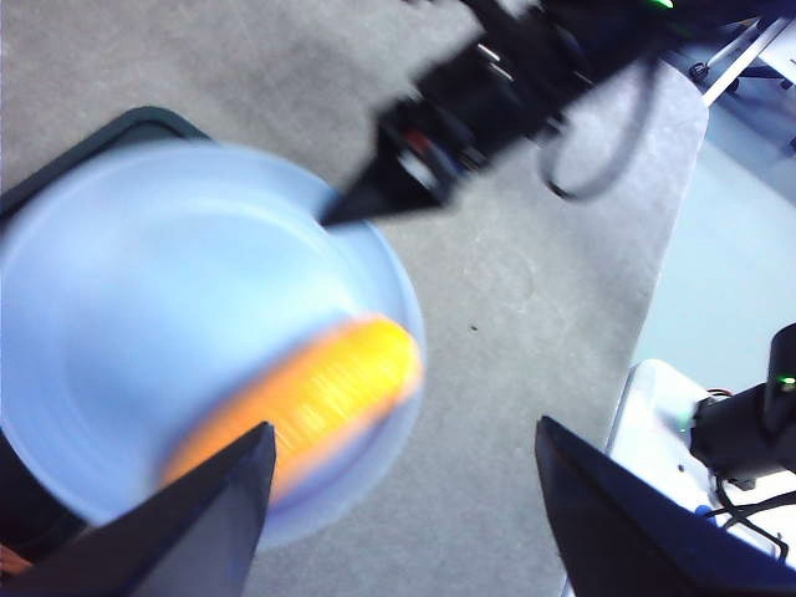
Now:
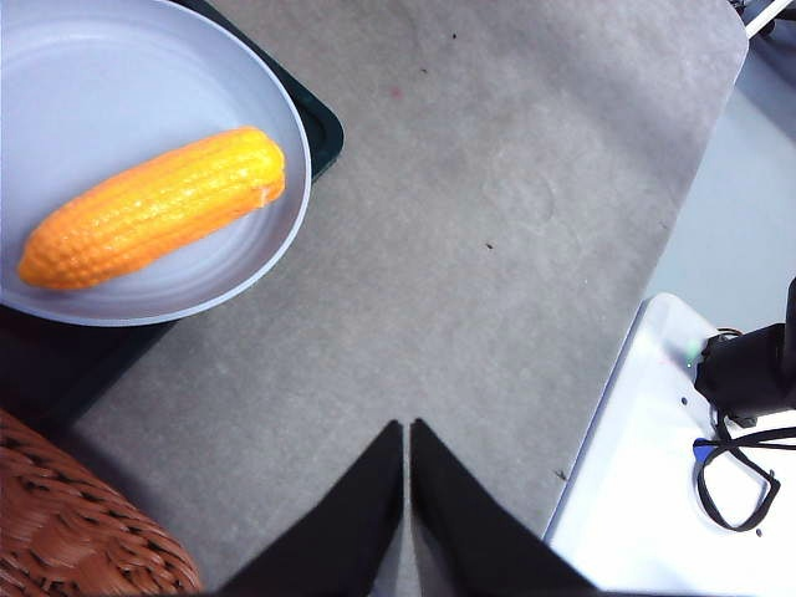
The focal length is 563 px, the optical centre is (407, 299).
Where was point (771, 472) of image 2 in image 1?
[778, 534]
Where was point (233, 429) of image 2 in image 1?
hidden
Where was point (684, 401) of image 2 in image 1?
[681, 468]
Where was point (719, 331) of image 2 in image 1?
[709, 392]
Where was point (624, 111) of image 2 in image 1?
[594, 187]
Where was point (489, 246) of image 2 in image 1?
[473, 328]
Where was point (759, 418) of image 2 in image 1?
[758, 480]
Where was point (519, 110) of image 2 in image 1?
[492, 195]
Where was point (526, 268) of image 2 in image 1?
[512, 346]
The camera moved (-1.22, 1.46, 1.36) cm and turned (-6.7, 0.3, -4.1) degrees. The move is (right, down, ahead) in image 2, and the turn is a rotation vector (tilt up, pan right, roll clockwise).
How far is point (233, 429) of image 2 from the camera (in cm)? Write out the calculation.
Same point in image 1: hidden, so can't triangulate
Estimated depth ~ 29.9 cm
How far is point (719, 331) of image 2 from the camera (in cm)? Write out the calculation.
Same point in image 1: (709, 392)
Lens distortion: small
With the camera's turn undone = (709, 392) rotated by (6.7, -0.3, 4.1) degrees = (696, 346)
Parallax in x = 696 - 719 = -23 px
Pixels from centre = 696 - 407 = 289 px
Depth = (focal length * move right - pixels from centre * move ahead) / parallax = (563 * (-1.22) - 289 * 1.36) / (-23) = (-686.86 - 393.04) / (-23) = -1079.9 / (-23) = 47.0 cm
